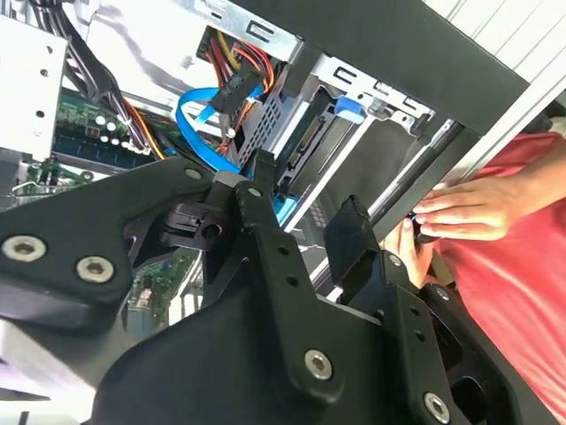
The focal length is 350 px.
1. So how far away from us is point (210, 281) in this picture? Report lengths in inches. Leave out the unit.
4.2
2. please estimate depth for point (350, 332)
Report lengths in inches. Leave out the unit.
3.2
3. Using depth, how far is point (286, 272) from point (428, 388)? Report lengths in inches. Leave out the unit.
1.4
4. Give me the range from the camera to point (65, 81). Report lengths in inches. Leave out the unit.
11.4
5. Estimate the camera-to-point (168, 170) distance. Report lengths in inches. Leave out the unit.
4.0
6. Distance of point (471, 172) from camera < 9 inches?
no
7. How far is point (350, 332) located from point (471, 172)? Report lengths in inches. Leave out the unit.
20.1
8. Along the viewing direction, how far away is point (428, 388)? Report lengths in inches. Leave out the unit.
2.7
